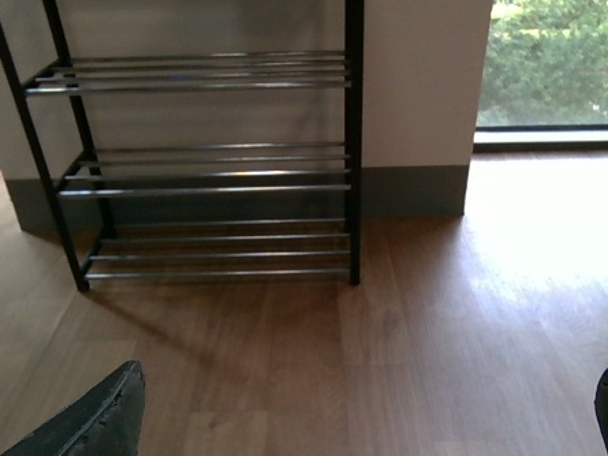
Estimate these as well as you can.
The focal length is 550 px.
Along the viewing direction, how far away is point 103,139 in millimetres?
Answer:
1123 millimeters or so.
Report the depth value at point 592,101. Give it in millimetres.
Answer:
The camera is 1458 millimeters from point 592,101.
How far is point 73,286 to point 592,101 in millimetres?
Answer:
It's about 1361 millimeters.
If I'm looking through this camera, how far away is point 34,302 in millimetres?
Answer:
Maybe 942 millimeters.
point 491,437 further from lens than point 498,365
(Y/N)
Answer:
N
